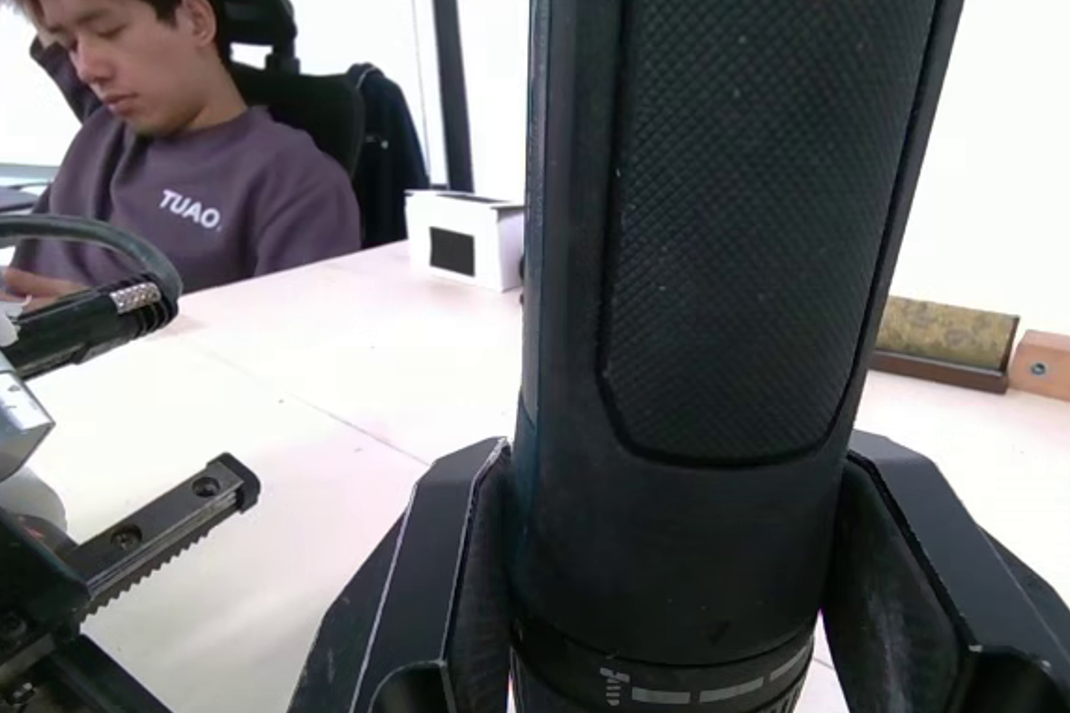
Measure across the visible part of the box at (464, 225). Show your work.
True size ≈ 7.6 cm
Edge pixels: (461, 279), (466, 193)
Size in the image = √((466 − 461)² + (279 − 193)²) = 86 px
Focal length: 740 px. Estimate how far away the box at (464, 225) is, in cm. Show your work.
Depth = focal length × true size ÷ size in the image = 740 × 7.6 ÷ 86 = 65.4 cm
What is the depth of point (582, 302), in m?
0.064
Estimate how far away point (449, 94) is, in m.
1.086
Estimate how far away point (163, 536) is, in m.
0.161
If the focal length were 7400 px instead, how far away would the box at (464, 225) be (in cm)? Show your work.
Depth = focal length × true size ÷ size in the image = 7400 × 7.6 ÷ 86 = 654.0 cm
